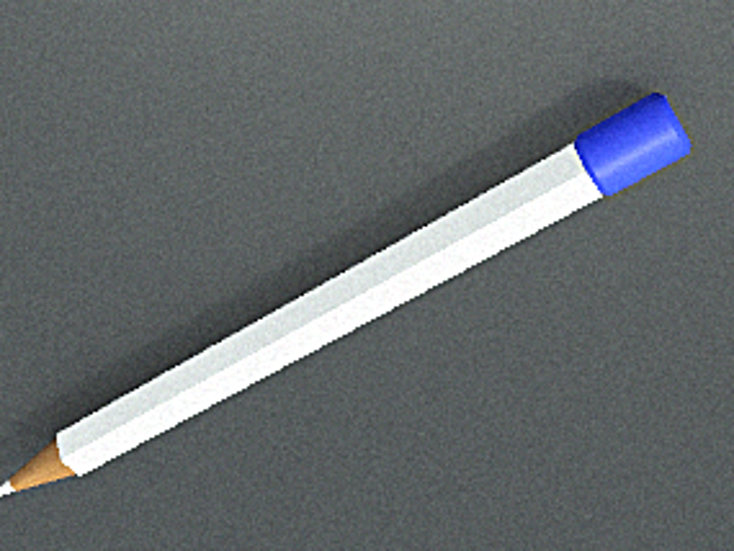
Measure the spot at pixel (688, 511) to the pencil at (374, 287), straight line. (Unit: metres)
approx. 0.095 m
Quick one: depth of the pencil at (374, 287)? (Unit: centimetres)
approx. 17.6 cm
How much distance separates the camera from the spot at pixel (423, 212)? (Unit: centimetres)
approx. 17.9 cm
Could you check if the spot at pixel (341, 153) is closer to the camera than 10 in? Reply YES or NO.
YES
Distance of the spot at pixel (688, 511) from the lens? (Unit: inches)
approx. 8.9 in
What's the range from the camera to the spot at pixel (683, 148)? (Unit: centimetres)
approx. 16.2 cm
